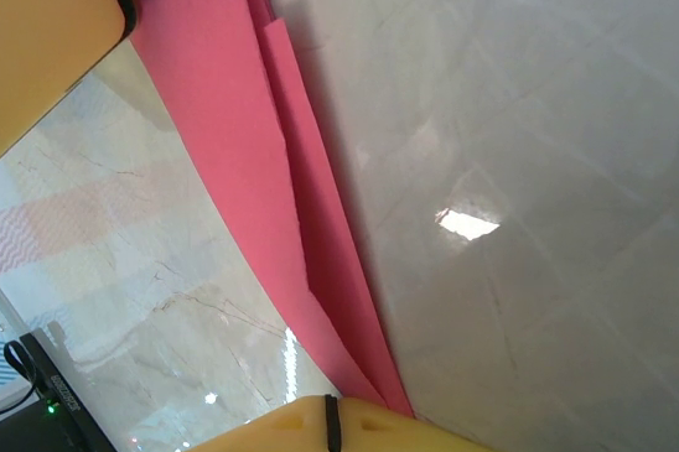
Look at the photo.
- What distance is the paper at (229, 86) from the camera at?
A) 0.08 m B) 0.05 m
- A) 0.08 m
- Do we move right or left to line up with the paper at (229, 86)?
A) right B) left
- B) left
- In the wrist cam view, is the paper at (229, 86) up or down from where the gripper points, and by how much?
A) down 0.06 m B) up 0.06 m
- B) up 0.06 m
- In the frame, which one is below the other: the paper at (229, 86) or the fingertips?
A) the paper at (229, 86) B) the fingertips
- B) the fingertips
